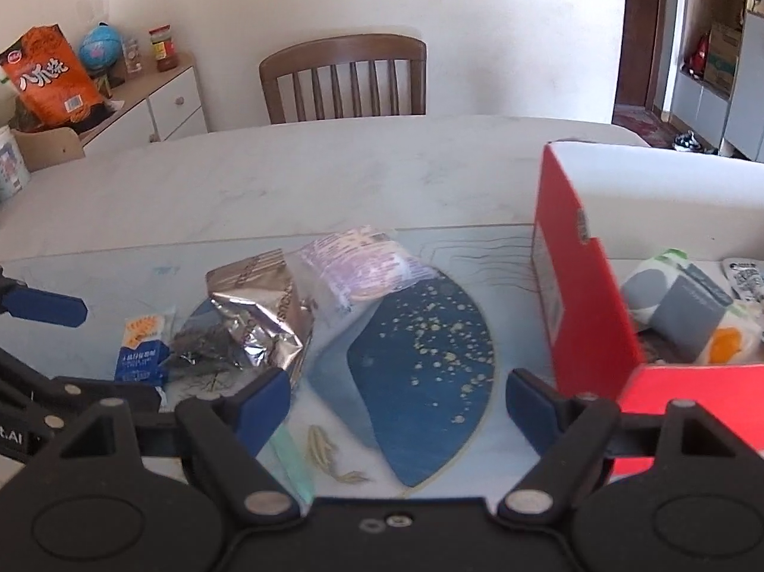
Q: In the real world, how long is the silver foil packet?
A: Probably 88 mm.
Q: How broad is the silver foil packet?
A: Best guess: 55 mm.
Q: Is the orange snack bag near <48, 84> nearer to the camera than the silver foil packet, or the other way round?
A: Looks like the silver foil packet.
